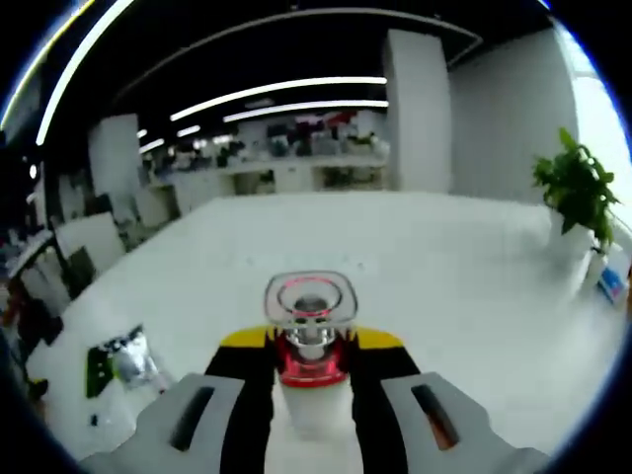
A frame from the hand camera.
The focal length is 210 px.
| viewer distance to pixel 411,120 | 203.1 centimeters |
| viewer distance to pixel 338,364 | 8.5 centimeters |
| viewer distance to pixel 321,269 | 39.3 centimeters |
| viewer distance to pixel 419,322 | 25.0 centimeters |
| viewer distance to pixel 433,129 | 202.6 centimeters |
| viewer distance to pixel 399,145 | 219.0 centimeters |
